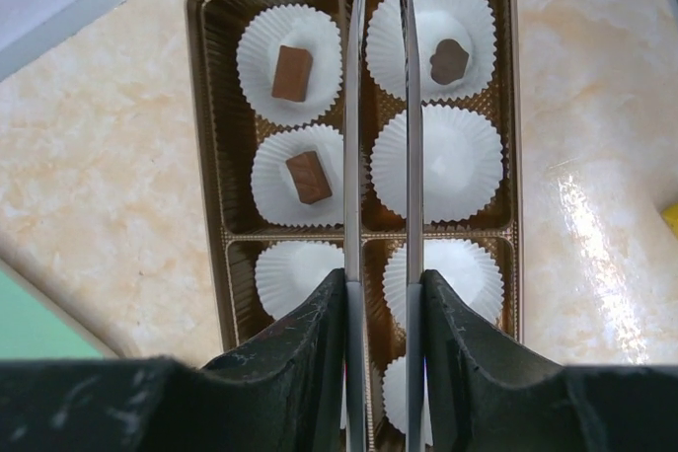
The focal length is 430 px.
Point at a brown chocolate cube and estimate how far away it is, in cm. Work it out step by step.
Position in the image: (292, 72)
Opposite edges: (287, 99), (297, 49)
Span in pixels = sqrt((297 - 287)^2 + (99 - 49)^2) = 51 px
Physical span ≈ 3.5 cm
Distance from the camera = focal length * physical span / span in pixels = 430 * 3.5 / 51 = 29.5 cm
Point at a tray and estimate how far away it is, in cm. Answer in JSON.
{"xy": [225, 3], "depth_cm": 27.1}
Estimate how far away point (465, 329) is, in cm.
9.2
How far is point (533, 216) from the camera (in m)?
0.292
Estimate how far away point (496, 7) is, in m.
0.250
